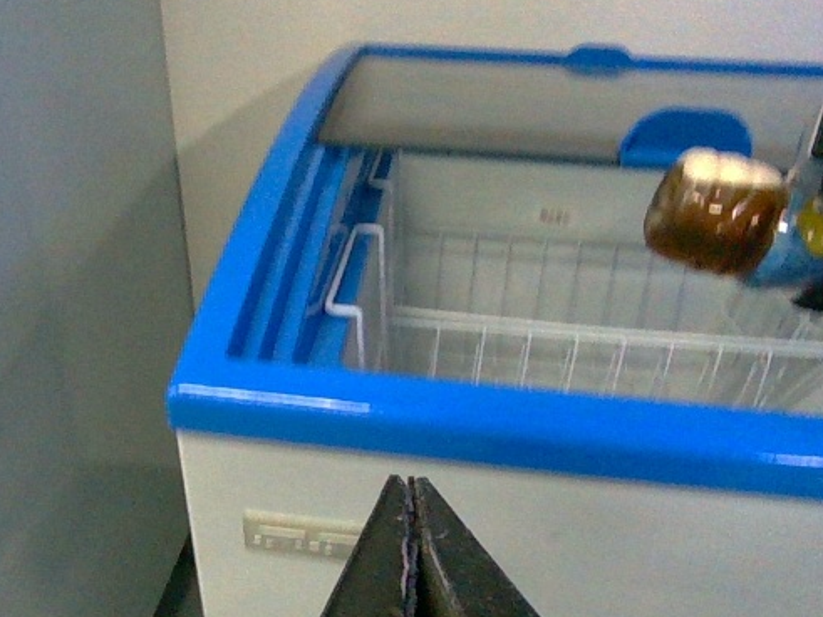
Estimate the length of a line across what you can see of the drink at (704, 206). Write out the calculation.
True size ≈ 5.6 cm
Edge pixels: (657, 188), (774, 234)
Size in the image = sqrt((774 - 657)^2 + (234 - 188)^2) = 126 px
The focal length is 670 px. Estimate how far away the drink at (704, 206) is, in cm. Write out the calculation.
Depth = focal length * true size / size in the image = 670 * 5.6 / 126 = 29.8 cm
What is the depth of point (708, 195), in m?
0.309
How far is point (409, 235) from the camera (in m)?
0.801
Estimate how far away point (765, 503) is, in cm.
26.7
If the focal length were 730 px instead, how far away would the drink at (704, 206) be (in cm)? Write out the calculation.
Depth = focal length * true size / size in the image = 730 * 5.6 / 126 = 32.4 cm
